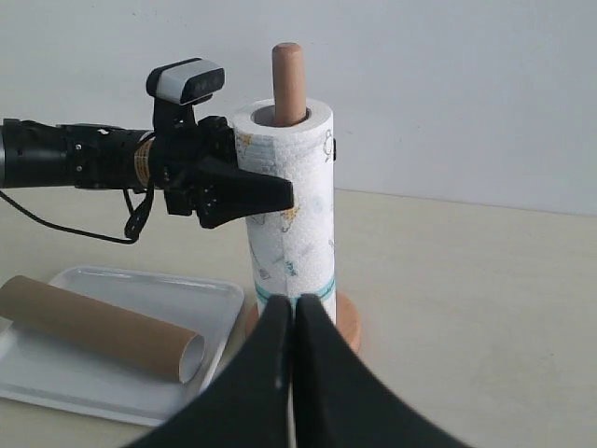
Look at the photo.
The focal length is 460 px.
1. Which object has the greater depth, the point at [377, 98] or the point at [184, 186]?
the point at [377, 98]
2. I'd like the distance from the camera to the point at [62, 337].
50.1 cm
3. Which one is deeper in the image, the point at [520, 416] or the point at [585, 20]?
the point at [585, 20]
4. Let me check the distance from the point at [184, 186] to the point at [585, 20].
51.4 cm
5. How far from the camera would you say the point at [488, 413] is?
43.3 cm
